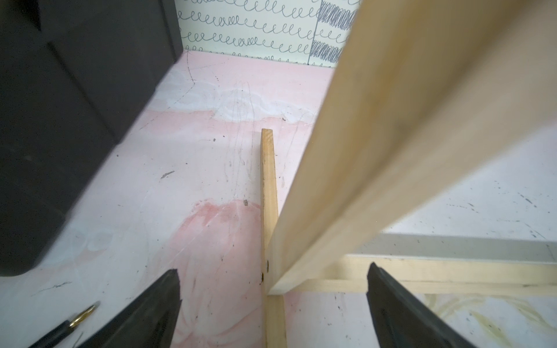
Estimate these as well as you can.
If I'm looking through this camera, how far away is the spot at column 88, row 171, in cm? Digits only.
16.9
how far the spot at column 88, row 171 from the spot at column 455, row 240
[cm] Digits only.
34.1
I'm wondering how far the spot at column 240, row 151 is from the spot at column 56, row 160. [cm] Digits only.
14.1
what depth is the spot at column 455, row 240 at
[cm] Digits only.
18.6
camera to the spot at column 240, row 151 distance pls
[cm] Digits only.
21.9
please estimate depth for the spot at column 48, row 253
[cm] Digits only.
14.2
